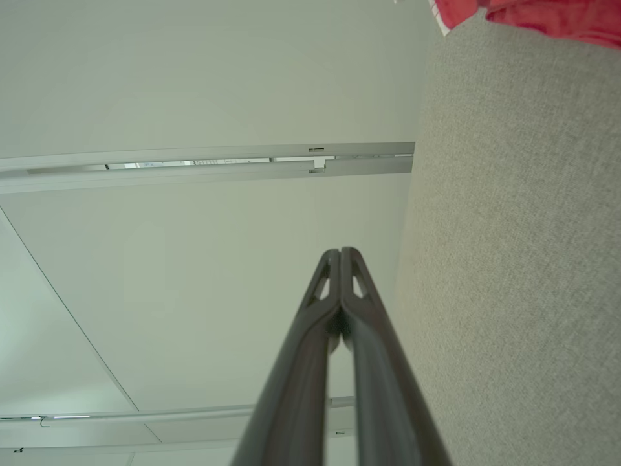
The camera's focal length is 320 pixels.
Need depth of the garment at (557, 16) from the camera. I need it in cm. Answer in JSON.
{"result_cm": 13.4}
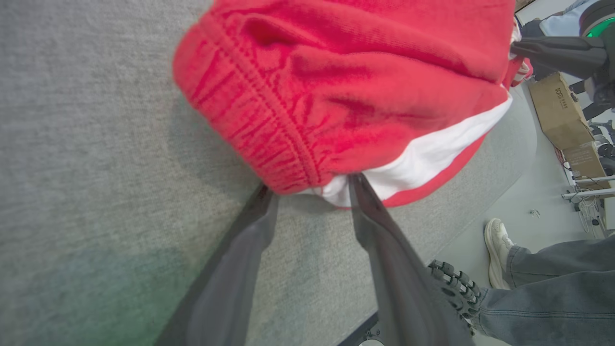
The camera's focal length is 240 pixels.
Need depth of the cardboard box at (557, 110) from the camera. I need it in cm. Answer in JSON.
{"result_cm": 198.3}
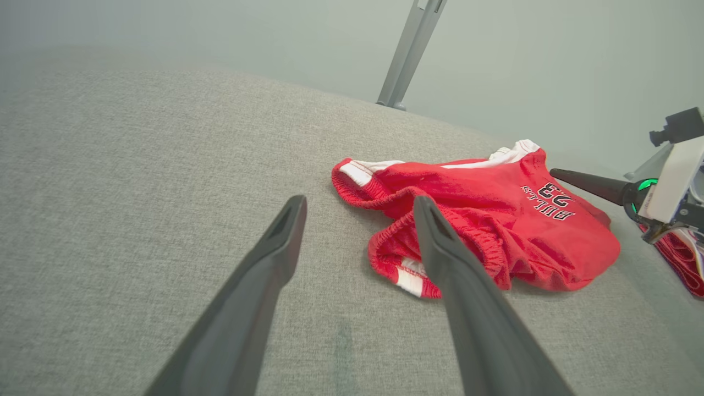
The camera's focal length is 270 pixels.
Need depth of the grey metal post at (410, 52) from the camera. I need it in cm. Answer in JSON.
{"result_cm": 64.0}
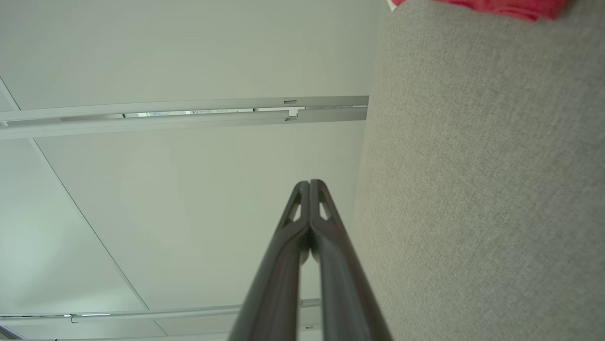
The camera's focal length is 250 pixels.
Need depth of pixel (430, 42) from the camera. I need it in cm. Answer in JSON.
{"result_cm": 21.1}
